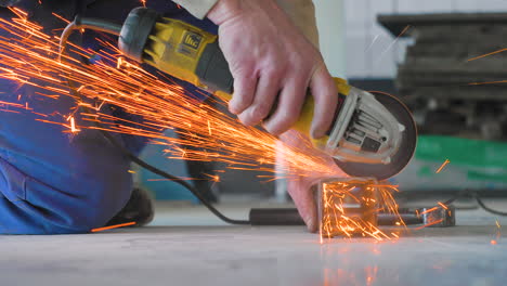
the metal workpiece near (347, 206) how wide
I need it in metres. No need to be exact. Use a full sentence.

The metal workpiece near (347, 206) is approximately 0.07 metres in width.

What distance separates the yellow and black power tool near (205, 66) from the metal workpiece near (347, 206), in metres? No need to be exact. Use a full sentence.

Measured in 3D, the distance from the yellow and black power tool near (205, 66) to the metal workpiece near (347, 206) is 0.23 metres.

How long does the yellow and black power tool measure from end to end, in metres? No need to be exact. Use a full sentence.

The overall length of the yellow and black power tool works out to 0.39 metres.

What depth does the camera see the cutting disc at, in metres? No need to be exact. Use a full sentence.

Measured from the camera, the cutting disc is 0.98 metres away.

